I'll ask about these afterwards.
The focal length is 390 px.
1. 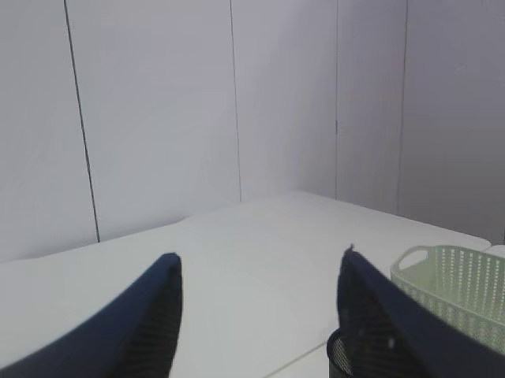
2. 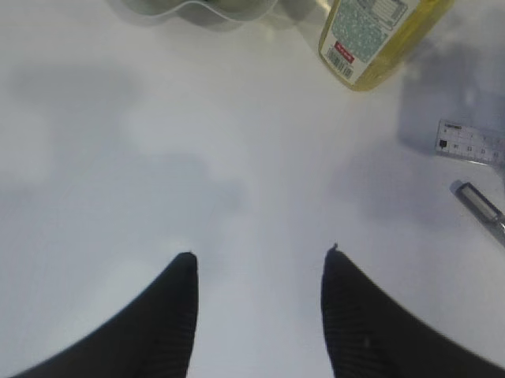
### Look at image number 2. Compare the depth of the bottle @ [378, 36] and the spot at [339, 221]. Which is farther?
the spot at [339, 221]

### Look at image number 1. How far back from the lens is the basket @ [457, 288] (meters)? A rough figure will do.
0.6 meters

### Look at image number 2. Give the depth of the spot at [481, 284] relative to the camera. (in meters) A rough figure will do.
0.3 meters

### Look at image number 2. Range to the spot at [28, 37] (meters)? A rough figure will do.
0.3 meters

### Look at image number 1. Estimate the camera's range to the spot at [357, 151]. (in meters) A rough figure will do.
1.3 meters

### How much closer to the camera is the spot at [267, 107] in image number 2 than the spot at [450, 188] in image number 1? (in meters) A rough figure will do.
1.0 meters

